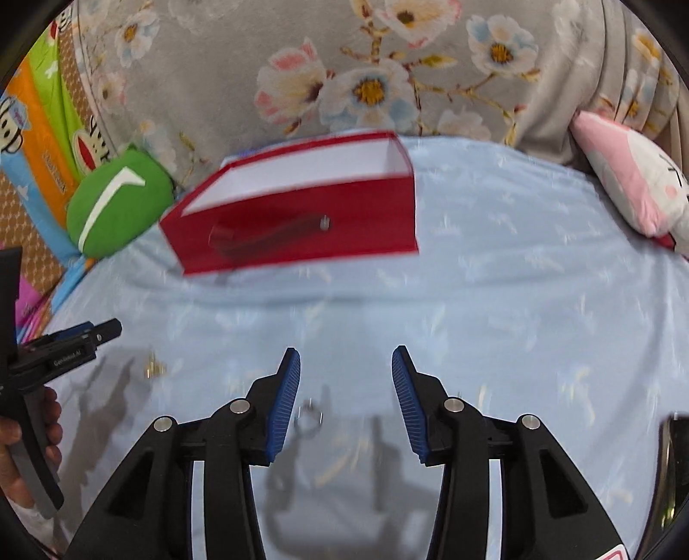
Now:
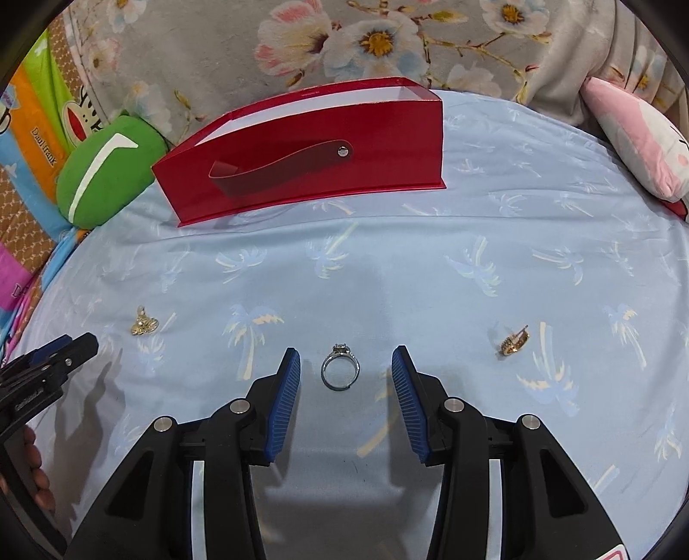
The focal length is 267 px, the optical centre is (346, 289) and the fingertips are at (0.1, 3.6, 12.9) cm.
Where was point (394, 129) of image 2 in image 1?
[370, 203]
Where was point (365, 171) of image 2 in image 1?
[347, 236]
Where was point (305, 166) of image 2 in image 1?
[291, 236]
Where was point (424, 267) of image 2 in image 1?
[386, 336]
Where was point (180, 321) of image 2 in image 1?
[186, 370]
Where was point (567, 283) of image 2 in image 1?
[519, 350]
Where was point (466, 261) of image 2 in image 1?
[423, 331]
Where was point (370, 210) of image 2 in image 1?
[346, 280]
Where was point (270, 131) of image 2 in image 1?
[261, 203]
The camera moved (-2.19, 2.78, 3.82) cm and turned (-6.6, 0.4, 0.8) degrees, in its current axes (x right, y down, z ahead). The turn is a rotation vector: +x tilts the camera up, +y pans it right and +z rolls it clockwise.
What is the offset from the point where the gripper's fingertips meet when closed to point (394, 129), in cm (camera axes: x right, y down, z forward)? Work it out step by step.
In image 1: (370, 203)
Lens distortion: too large to triangulate
Estimated depth ~ 20.6 cm
Right of the camera ~ 4.3 cm
Down from the camera ~ -14.3 cm
From the fingertips = (right, down, depth) - fingertips = (4.3, -14.3, 20.6) - (0.1, 3.6, 12.9) = (4.2, -17.9, 7.7) cm
Between the fingers? no
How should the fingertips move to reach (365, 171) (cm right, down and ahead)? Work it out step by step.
In image 1: (347, 236)
Lens distortion: too large to triangulate
Estimated depth ~ 24.2 cm
Right of the camera ~ 1.9 cm
Down from the camera ~ -11.6 cm
From the fingertips = (right, down, depth) - fingertips = (1.9, -11.6, 24.2) - (0.1, 3.6, 12.9) = (1.8, -15.2, 11.3) cm
Between the fingers? no
